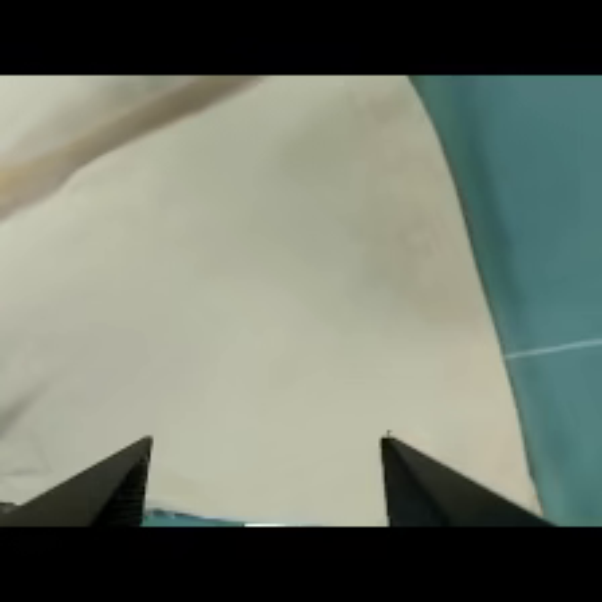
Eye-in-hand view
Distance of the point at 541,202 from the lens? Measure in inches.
7.3 inches
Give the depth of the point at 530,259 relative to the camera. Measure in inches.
7.6 inches
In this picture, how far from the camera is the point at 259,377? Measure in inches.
10.9 inches
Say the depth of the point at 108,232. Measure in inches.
12.0 inches
